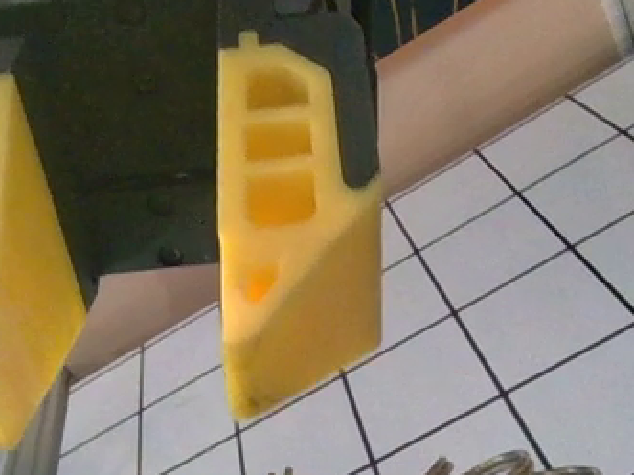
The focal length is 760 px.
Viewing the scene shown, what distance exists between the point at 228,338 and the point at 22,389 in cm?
3.6

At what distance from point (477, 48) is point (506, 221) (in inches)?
8.69

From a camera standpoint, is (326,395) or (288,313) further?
(326,395)

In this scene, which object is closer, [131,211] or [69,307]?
[69,307]

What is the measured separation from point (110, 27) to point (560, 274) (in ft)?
1.574

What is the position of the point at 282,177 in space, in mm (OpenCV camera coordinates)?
(-6, -9, 120)

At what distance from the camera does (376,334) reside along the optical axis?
0.130m

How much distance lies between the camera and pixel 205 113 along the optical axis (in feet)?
0.540

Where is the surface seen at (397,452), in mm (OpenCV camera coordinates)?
(55, 148, 515)

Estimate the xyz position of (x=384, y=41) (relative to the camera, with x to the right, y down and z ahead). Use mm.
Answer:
(65, -193, 765)

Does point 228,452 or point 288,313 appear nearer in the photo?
point 288,313

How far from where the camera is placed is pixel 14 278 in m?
0.118

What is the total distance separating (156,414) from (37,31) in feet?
1.936

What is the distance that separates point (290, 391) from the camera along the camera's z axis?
4.53 inches

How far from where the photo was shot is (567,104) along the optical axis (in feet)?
2.439

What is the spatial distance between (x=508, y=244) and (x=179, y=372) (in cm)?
33.2

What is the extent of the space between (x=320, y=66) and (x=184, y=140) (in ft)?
0.151

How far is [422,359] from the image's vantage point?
1.884 ft

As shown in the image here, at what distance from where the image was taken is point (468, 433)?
499 millimetres

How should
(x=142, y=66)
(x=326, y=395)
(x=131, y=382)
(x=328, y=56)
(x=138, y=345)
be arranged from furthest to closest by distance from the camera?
(x=138, y=345) → (x=131, y=382) → (x=326, y=395) → (x=142, y=66) → (x=328, y=56)

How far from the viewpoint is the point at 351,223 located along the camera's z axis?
0.376 feet

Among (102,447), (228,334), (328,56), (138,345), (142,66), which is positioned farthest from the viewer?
(138,345)

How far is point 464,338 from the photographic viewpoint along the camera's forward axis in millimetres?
569
